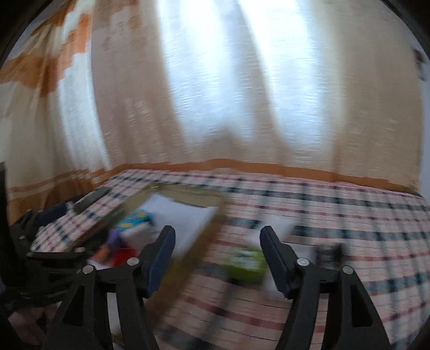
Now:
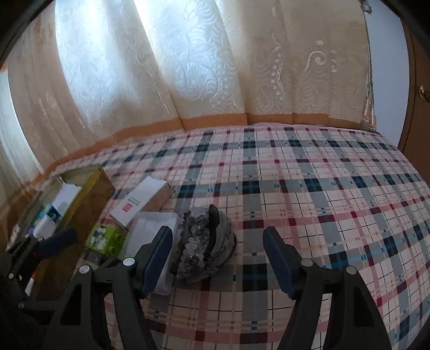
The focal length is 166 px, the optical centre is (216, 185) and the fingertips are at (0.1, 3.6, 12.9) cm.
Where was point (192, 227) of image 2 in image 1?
[322, 256]
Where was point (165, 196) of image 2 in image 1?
[290, 232]
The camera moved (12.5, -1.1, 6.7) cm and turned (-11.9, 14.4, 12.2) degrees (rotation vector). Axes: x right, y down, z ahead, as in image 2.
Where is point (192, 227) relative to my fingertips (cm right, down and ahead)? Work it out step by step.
In image 1: (322, 256)
Lens distortion: too large to triangulate
Depth by eye ≈ 14.0 cm
Right of the camera ≈ -2.2 cm
Down from the camera ≈ 3.7 cm
Offset = (right, down, depth) − fingertips = (-2.2, 3.7, 14.0) − (0.1, 3.6, 12.9) = (-2.3, 0.1, 1.1) cm
Is that point where the fingertips would close? maybe
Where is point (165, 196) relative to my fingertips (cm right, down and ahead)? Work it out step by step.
In image 1: (290, 232)
Lens distortion: too large to triangulate
Depth by eye ≈ 20.0 cm
Right of the camera ≈ -6.4 cm
Down from the camera ≈ 1.4 cm
Offset = (right, down, depth) − fingertips = (-6.4, 1.4, 20.0) − (0.1, 3.6, 12.9) = (-6.5, -2.2, 7.1) cm
Is that point where the fingertips would close? no
